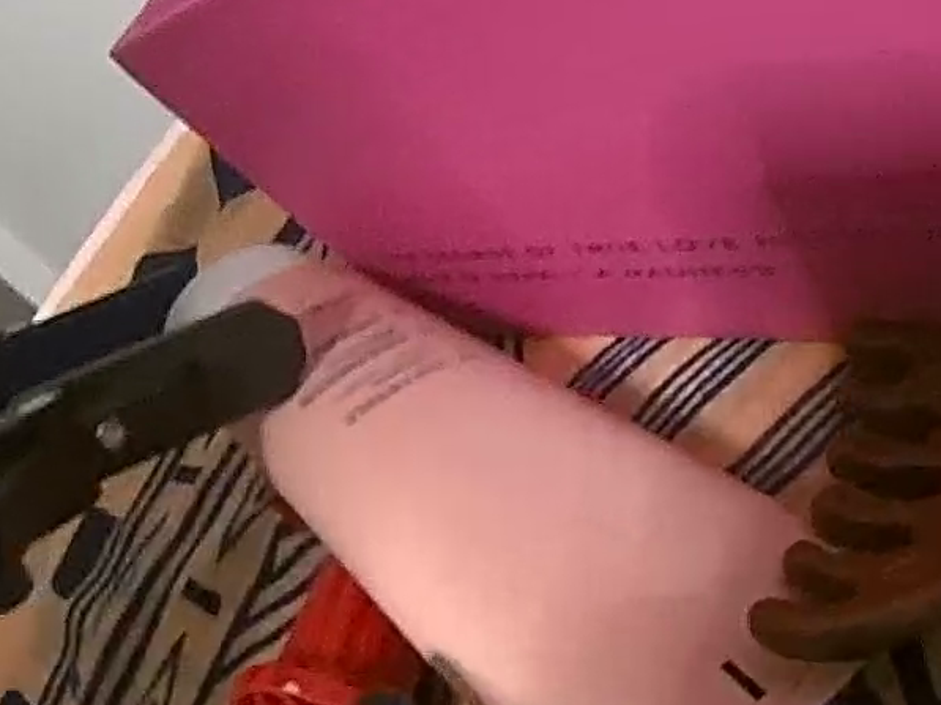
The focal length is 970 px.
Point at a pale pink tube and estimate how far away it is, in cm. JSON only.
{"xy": [557, 557], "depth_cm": 13.5}
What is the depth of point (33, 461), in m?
0.125
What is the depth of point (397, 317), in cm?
17.7
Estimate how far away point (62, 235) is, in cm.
110.7
